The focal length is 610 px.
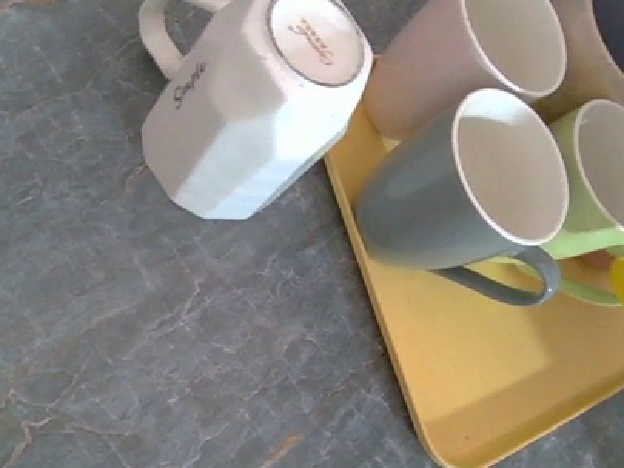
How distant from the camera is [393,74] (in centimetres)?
37.3

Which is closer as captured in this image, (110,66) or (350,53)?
(350,53)

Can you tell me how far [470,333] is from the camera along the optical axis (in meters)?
0.40

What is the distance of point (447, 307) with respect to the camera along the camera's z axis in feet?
1.29

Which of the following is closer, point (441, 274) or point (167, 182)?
point (167, 182)

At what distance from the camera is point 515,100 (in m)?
0.32

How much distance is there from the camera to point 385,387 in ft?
1.16

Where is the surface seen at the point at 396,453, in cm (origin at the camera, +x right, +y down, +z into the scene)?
(4.9, 12.7, 34.5)

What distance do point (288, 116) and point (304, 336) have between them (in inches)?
5.40

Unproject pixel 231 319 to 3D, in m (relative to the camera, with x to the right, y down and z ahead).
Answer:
(-0.043, 0.045, 0.318)

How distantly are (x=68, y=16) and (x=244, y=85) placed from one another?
0.14 m

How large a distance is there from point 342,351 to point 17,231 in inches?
7.23

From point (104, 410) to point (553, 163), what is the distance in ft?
0.85

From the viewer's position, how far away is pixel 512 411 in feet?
1.30

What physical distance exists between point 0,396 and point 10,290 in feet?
0.16

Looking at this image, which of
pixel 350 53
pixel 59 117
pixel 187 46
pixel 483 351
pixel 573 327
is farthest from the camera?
pixel 573 327

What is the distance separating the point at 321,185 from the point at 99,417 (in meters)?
0.19

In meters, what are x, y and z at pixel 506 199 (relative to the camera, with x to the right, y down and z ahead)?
(0.101, -0.018, 0.322)

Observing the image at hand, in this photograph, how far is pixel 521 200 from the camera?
12.62 inches

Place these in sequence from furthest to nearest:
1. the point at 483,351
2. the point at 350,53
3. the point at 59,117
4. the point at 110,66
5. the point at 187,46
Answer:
the point at 483,351, the point at 187,46, the point at 110,66, the point at 59,117, the point at 350,53

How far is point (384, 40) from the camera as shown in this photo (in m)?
0.44

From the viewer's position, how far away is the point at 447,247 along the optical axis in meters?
0.31

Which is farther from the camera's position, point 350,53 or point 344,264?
point 344,264
